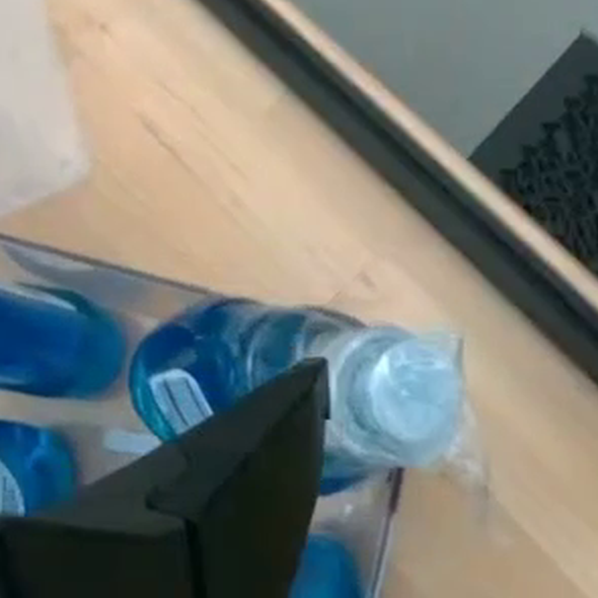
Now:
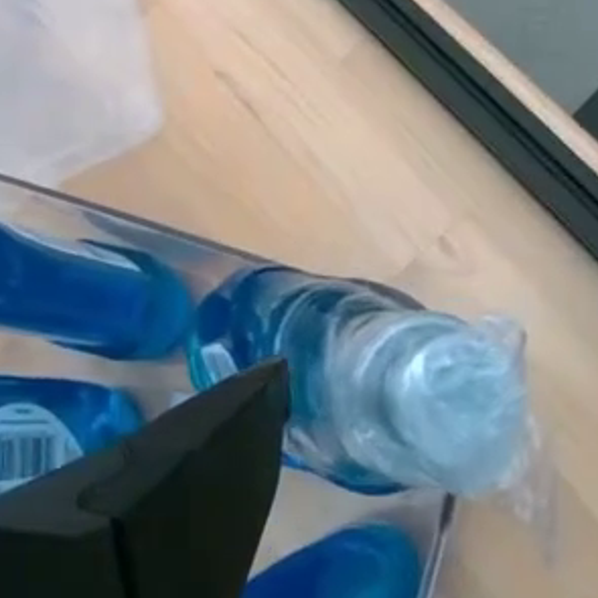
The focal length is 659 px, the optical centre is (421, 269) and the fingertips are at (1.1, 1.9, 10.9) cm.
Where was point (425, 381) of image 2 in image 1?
[391, 377]
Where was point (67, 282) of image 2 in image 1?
[12, 323]
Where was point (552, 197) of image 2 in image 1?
[458, 234]
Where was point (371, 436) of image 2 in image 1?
[343, 426]
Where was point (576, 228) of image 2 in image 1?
[481, 262]
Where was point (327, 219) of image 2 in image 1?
[255, 258]
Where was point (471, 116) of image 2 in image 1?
[383, 163]
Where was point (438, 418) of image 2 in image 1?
[401, 404]
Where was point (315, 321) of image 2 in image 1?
[283, 341]
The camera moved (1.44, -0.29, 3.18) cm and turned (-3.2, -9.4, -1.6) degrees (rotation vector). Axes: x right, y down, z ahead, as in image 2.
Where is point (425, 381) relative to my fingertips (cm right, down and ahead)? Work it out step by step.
In image 1: (391, 377)
Lens distortion: small
Without the rotation = (391, 377) rotated by (3.2, 9.4, 1.6) degrees = (497, 341)
Parallax in x = 497 - 425 = 72 px
Pixels from centre = 497 - 421 = 76 px
Depth = (focal length · move right - pixels from centre · move ahead) / parallax = (659 · 1.44 - 76 · 3.18) / 72 = (948.96 - 241.68) / 72 = 707.28 / 72 = 9.8 cm
Right of the camera = (x - centre x) · depth / focal length = (425 - 421) · 9.8 / 659 = 0.1 cm
Down from the camera = (y - centre y) · depth / focal length = (381 - 269) · 9.8 / 659 = 1.7 cm
From the fingertips = (right, down, depth) - fingertips = (0.1, 1.7, 9.8) - (1.1, 1.9, 10.9) = (-1.0, -0.2, -1.1) cm
Between the fingers? yes
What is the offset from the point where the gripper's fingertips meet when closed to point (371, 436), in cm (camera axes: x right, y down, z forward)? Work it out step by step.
In image 1: (343, 426)
Lens distortion: small
Without the rotation = (343, 426) rotated by (3.2, 9.4, 1.6) degrees = (448, 386)
Parallax in x = 448 - 371 = 77 px
Pixels from centre = 448 - 421 = 27 px
Depth = (focal length · move right - pixels from centre · move ahead) / parallax = (659 · 1.44 - 27 · 3.18) / 77 = (948.96 - 85.86) / 77 = 863.1 / 77 = 11.2 cm
Right of the camera = (x - centre x) · depth / focal length = (371 - 421) · 11.2 / 659 = -0.8 cm
Down from the camera = (y - centre y) · depth / focal length = (436 - 269) · 11.2 / 659 = 2.8 cm
From the fingertips = (right, down, depth) - fingertips = (-0.8, 2.8, 11.2) - (1.1, 1.9, 10.9) = (-1.9, 0.9, 0.3) cm
Between the fingers? maybe
